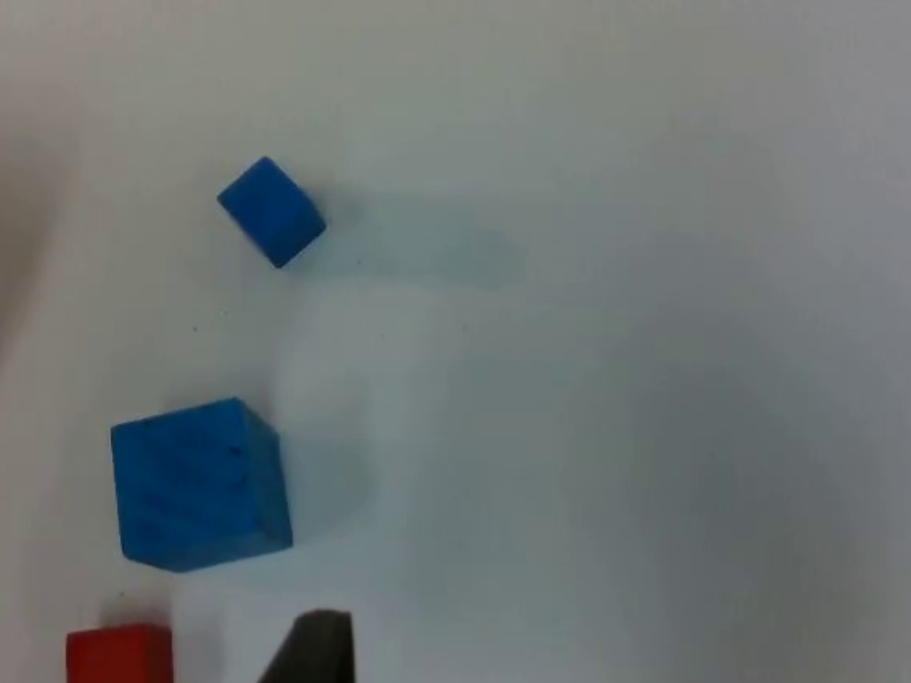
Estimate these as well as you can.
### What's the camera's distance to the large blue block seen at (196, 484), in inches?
13.6 in.

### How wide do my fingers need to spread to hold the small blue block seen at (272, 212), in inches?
1.5 in.

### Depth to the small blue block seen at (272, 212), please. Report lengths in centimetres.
39.8 cm.

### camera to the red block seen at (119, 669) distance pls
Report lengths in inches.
13.9 in.

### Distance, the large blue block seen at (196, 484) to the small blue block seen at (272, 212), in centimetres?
12.0 cm.

